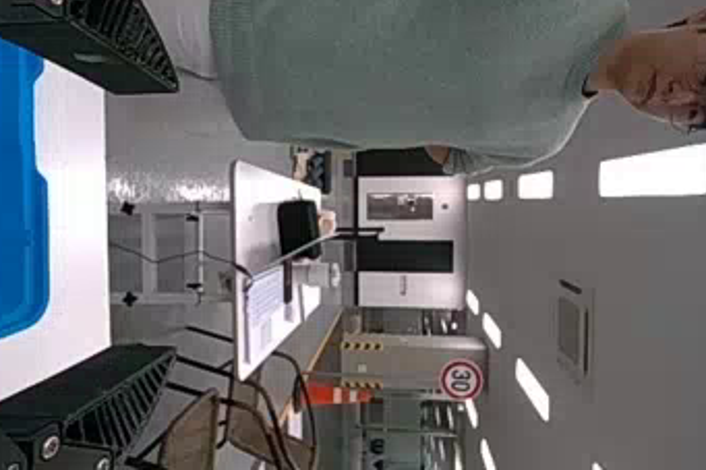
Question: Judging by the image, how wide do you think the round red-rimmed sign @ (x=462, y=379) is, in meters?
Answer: 0.448 m

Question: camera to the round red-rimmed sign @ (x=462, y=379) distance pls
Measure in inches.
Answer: 188.7 in

